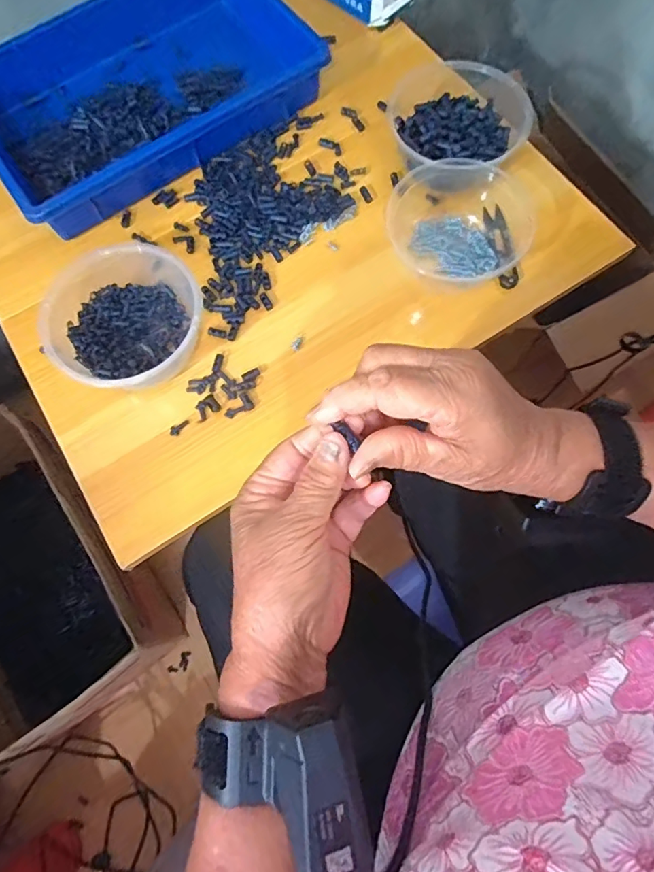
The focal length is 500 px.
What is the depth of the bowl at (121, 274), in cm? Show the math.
Opposite edges: (38, 315), (202, 315)
Real size ≈ 15.6 cm
Apparent size = 202 - 38 = 164 px
Depth = focal length · real size / apparent size = 500 · 15.6 / 164 = 47.6 cm
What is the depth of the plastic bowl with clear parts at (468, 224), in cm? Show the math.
Opposite edges: (386, 224), (534, 224)
Real size ≈ 14.7 cm
Apparent size = 534 - 386 = 148 px
Depth = focal length · real size / apparent size = 500 · 14.7 / 148 = 49.7 cm
